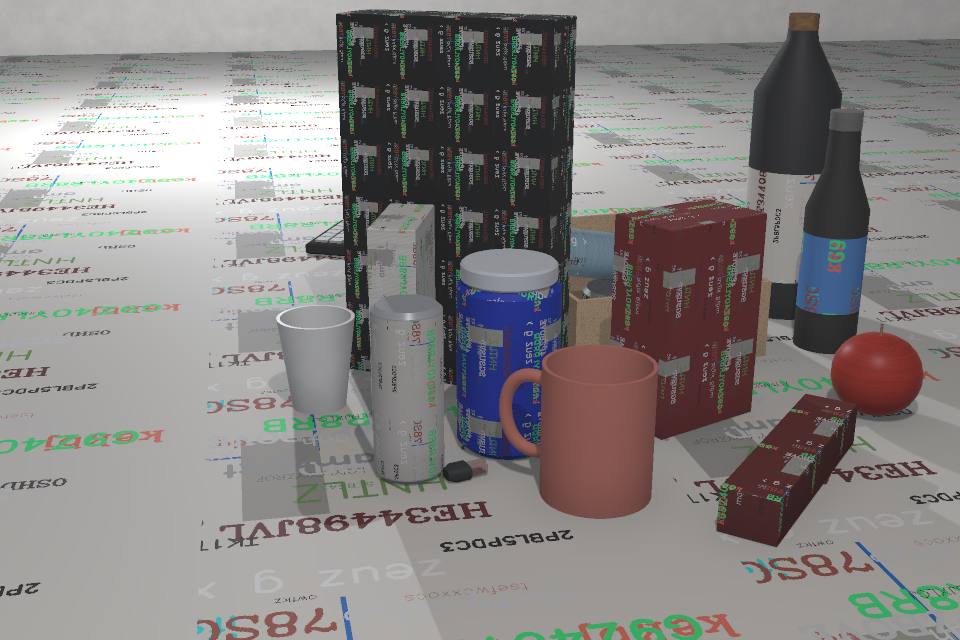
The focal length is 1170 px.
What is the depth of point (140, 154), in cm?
212.1
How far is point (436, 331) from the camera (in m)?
0.837
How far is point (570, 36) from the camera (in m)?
0.963
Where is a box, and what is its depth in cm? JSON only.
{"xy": [456, 142], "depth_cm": 98.4}
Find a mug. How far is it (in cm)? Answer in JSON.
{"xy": [591, 429], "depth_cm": 79.7}
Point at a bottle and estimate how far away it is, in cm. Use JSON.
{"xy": [789, 151], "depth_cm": 117.9}
